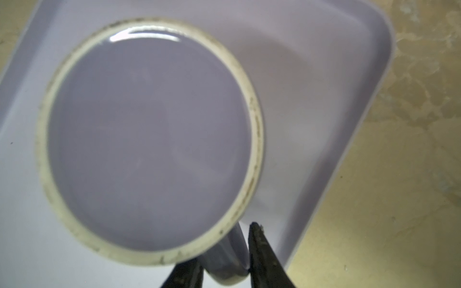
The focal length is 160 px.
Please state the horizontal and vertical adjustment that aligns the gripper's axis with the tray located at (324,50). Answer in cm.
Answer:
Right: 8.1cm, then up: 9.1cm
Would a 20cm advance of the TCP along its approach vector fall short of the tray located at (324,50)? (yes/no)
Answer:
No
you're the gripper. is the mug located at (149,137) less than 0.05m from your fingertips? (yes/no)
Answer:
No
